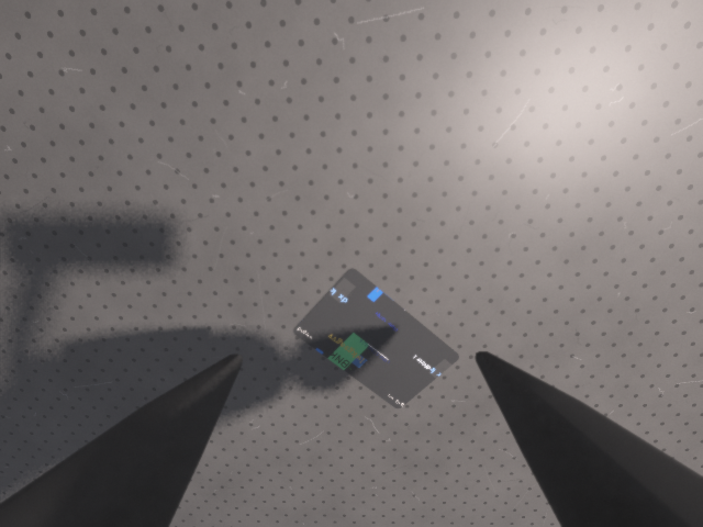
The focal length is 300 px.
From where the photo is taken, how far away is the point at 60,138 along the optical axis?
145 mm

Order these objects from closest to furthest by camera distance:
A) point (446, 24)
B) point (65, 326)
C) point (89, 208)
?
point (446, 24)
point (89, 208)
point (65, 326)

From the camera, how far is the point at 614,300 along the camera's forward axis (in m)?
0.165

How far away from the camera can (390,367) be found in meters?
0.181

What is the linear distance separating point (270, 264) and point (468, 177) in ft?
0.364

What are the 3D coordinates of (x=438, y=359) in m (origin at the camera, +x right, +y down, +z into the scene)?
(0.052, 0.057, 0.179)

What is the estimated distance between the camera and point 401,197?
0.150 m

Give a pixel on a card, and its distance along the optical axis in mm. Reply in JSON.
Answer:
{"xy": [375, 339], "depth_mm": 175}

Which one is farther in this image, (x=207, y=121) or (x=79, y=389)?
(x=79, y=389)

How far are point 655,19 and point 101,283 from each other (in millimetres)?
294

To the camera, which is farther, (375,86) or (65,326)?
(65,326)

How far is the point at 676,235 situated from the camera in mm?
152

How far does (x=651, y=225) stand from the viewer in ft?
0.496

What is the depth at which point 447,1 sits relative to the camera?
124mm

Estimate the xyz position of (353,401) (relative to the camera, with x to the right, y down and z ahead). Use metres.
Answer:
(0.001, 0.088, 0.191)

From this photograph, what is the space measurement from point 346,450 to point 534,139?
0.216 m

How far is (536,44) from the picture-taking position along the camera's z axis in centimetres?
12.8

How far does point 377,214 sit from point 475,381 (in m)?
0.120
